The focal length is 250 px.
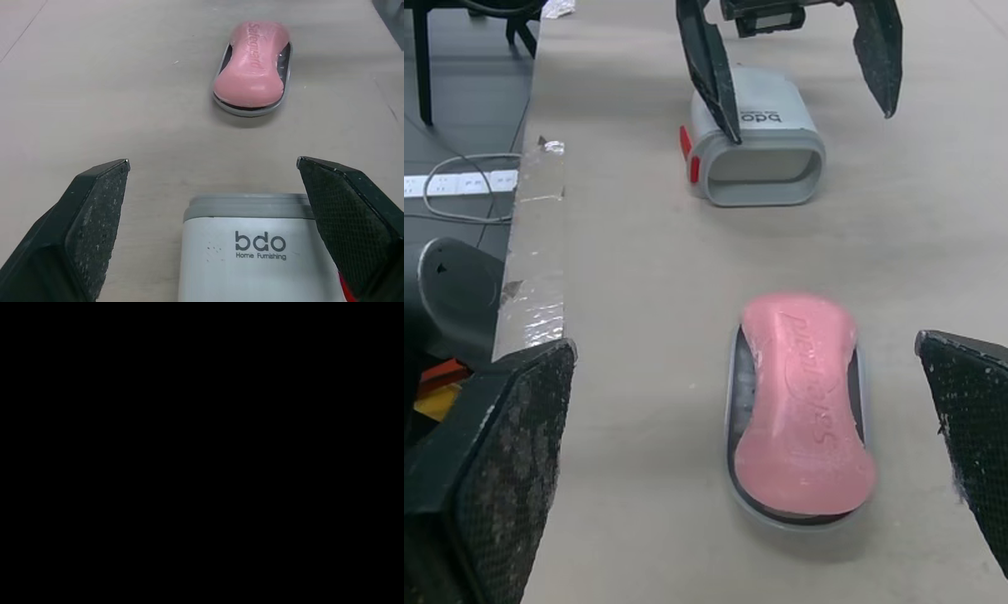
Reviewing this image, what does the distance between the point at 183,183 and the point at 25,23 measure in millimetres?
305

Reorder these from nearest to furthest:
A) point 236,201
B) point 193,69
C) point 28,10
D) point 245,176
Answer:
point 236,201, point 245,176, point 193,69, point 28,10

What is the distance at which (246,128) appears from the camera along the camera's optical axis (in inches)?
7.01

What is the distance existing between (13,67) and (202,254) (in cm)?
27.8

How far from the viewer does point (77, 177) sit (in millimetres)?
74

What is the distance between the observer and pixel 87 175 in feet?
0.244

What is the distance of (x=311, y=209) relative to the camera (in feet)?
0.328

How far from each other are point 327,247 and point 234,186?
73mm

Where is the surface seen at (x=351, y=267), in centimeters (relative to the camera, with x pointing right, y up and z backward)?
(4.3, -3.4, -7.1)

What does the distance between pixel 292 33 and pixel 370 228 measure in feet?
0.723

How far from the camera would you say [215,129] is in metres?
0.180

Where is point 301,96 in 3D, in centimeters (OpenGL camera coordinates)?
(7.5, 4.1, -18.9)

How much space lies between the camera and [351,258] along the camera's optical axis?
7.1 cm

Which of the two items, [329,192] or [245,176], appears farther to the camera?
[245,176]

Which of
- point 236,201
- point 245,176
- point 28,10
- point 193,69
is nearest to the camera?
point 236,201

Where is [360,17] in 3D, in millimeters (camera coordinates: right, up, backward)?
(154, 131, -240)

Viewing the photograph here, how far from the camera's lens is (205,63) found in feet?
0.726

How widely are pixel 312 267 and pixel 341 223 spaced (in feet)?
0.082

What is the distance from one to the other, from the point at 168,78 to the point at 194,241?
15.4cm

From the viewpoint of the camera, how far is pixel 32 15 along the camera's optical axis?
0.308 meters

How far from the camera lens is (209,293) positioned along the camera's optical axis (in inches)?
3.51

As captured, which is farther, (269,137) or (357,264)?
(269,137)

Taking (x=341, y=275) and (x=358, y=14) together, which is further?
(x=358, y=14)
